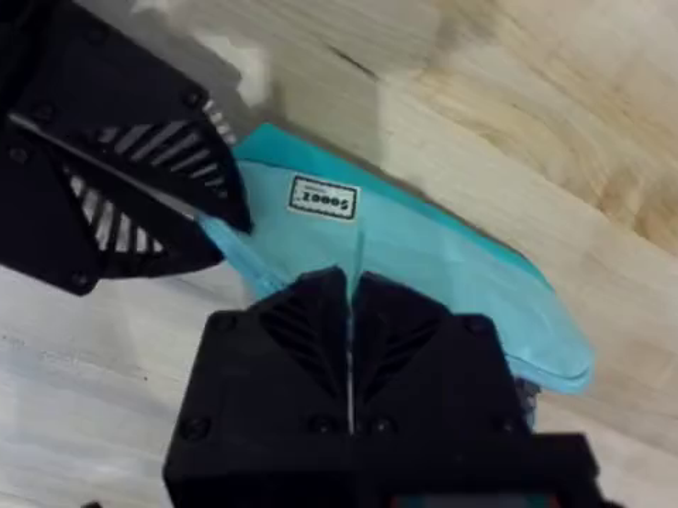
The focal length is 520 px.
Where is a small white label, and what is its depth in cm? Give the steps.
Pixel: (322, 198)
Opposite edges: (291, 192), (357, 204)
Span in pixels = sqrt((357 - 291)^2 + (204 - 192)^2) = 67 px
Actual span ≈ 3.2 cm
Distance from the camera = focal length * actual span / span in pixels = 520 * 3.2 / 67 = 24.8 cm
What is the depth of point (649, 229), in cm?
34.5
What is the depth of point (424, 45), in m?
0.277
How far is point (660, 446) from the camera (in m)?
0.423
